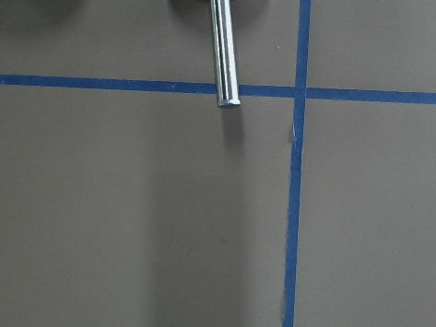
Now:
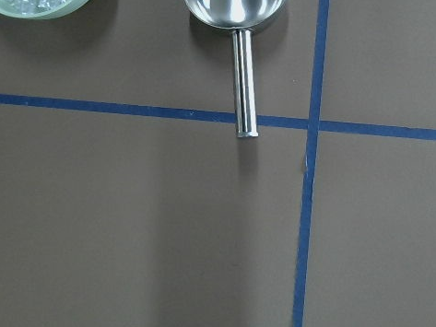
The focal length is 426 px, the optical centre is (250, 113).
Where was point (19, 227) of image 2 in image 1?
[1, 210]
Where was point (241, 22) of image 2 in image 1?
out of view
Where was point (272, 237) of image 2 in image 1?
[261, 210]
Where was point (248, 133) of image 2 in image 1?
[229, 100]
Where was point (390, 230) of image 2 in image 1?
[383, 199]
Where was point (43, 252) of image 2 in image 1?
[27, 234]
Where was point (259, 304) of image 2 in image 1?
[249, 279]
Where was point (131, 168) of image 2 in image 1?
[113, 144]
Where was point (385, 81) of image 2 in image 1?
[374, 44]
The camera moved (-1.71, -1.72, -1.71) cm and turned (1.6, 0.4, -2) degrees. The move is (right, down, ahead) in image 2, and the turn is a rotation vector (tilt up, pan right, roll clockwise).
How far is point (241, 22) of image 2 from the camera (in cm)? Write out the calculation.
Match in image 1: out of view, so can't triangulate
Estimated depth ~ 39.1 cm
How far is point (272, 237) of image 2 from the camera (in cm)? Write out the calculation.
Match in image 1: (261, 210)
Lens distortion: small
With the camera's turn undone = (261, 210) rotated by (-1.6, -0.4, 2) degrees = (254, 223)
Disparity in x = 254 - 272 = -18 px
Pixels from centre = 254 - 250 = 4 px
Depth = (focal length * move right - pixels from centre * move ahead) / disparity = (426 * (-1.71) - 4 * (-1.71)) / (-18) = (-728.46 - (-6.84)) / (-18) = -721.62 / (-18) = 40.1 cm
